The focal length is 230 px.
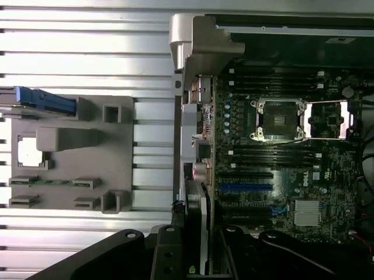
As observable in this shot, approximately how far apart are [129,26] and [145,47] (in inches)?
1.83

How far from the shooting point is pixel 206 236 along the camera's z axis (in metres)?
0.125

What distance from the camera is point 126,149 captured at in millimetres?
410

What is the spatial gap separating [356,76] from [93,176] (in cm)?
49.0

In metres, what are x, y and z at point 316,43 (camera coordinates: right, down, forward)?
(0.155, -0.120, 0.273)

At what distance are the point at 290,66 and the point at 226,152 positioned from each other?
180 mm

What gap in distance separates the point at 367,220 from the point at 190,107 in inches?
14.86

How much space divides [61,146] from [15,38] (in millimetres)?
284

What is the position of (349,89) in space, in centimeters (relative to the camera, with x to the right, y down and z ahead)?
(27.5, -9.0, 38.4)

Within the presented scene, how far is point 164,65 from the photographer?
0.408 metres

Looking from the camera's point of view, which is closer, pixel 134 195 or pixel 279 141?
pixel 279 141

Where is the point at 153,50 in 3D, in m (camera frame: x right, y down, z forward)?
(-0.058, -0.164, 0.408)

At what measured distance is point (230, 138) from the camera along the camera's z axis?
1.291 feet

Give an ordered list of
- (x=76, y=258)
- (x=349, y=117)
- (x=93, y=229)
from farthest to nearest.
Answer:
(x=93, y=229) → (x=349, y=117) → (x=76, y=258)

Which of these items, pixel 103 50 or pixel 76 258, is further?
pixel 103 50

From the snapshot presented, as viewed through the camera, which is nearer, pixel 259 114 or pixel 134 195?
pixel 259 114

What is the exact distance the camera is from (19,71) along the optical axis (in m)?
0.414

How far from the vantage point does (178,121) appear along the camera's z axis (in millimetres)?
392

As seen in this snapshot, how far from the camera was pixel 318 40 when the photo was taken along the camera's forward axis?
262mm

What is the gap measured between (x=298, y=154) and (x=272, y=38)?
0.215m

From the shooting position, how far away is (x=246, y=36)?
252 mm

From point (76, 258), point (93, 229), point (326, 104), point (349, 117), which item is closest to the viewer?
point (76, 258)

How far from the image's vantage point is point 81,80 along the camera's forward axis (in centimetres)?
41.2
